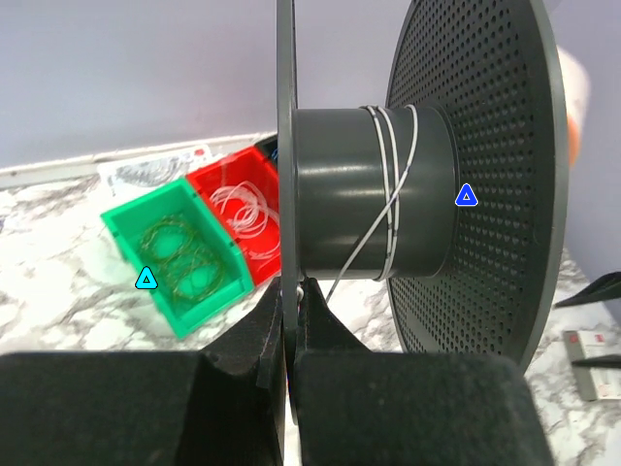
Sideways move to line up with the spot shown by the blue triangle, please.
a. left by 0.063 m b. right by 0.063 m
b.
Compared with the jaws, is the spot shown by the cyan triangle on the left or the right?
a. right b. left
b.
